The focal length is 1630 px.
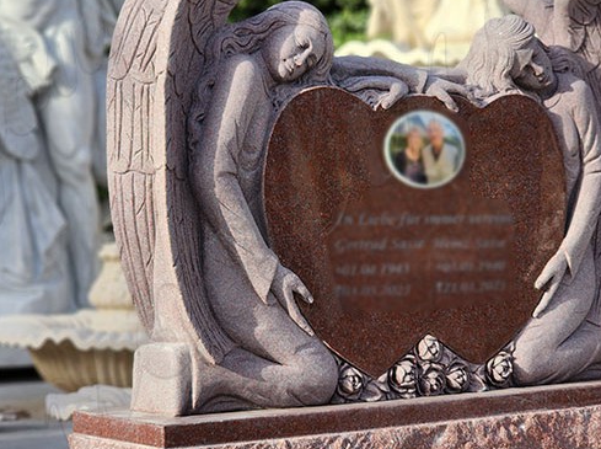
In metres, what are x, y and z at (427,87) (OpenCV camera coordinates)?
(0.42, -0.45, 5.39)

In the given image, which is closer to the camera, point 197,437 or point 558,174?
point 197,437

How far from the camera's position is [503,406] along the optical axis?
5309 millimetres

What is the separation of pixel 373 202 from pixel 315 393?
0.65m

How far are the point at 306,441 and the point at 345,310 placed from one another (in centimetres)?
49

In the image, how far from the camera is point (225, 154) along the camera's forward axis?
4872 mm

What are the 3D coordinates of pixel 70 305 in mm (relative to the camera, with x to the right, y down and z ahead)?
(-1497, 529, 10641)

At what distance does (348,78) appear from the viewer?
529 cm

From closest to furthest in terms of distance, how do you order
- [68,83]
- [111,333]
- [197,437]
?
[197,437]
[111,333]
[68,83]

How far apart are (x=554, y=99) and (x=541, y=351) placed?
89 cm

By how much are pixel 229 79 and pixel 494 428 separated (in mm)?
1415

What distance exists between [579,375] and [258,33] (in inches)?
65.1

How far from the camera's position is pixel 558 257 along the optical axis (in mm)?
5562

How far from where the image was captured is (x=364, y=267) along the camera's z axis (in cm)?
518

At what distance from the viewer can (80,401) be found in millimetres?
7295

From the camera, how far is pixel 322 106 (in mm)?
5116

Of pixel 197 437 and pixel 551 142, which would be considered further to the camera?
pixel 551 142

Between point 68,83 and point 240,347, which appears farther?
point 68,83

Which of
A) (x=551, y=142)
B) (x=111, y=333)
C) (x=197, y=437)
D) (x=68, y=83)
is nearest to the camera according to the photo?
(x=197, y=437)

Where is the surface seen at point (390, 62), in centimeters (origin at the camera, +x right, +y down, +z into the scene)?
(30, -54, 545)

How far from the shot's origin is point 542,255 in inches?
220

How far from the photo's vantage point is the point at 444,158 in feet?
17.6

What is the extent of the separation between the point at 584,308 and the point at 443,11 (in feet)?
23.6
